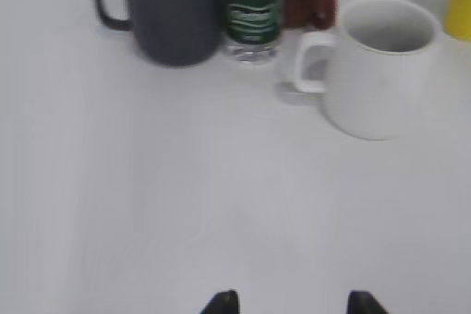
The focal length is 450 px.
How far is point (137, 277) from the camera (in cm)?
31.1
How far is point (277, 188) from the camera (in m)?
0.36
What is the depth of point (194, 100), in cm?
42.5
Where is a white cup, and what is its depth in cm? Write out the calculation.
Pixel: (379, 66)
Edge pixels: (301, 40), (425, 83)
Apparent size = sqrt((425 - 301)**2 + (83 - 40)**2) = 131 px
Real size ~ 10.5 cm
Distance = focal length * real size / apparent size = 450 * 10.5 / 131 = 36.1 cm
